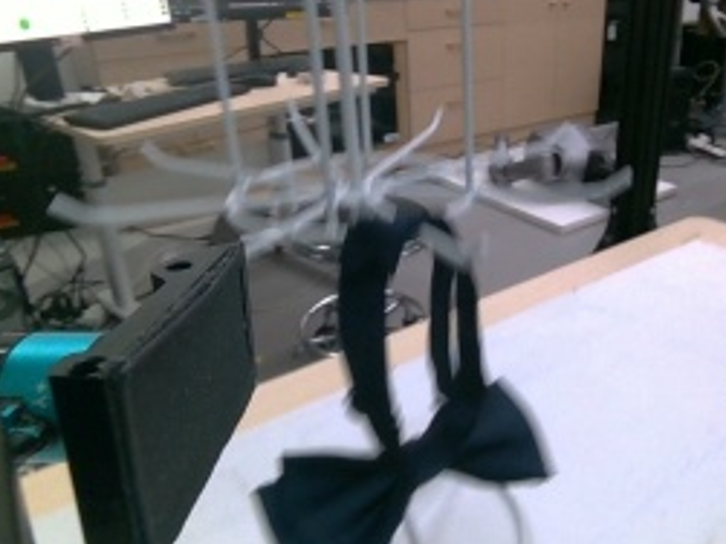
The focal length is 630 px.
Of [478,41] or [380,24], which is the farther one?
[478,41]

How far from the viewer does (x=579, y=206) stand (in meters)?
2.43

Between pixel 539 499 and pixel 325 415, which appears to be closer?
pixel 539 499

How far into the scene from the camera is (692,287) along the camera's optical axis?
0.56 meters

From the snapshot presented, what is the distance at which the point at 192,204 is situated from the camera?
1867 millimetres

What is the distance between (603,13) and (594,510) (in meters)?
3.56

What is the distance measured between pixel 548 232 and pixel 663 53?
104.6cm

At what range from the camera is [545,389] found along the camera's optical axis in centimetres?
44.9

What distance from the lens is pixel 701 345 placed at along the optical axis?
0.48m

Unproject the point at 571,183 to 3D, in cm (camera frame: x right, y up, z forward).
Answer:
(84.5, 35.6, 245.2)

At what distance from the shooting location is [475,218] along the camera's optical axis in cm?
249.9

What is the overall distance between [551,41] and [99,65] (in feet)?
7.18

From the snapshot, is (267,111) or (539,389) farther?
(267,111)

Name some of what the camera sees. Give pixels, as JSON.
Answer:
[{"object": "bow tie", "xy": [400, 473]}]

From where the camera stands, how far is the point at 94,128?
1.33m

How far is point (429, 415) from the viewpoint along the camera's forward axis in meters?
0.43

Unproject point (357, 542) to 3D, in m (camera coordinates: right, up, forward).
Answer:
(-0.001, -0.100, 0.237)

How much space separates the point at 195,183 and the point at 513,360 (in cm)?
156.0
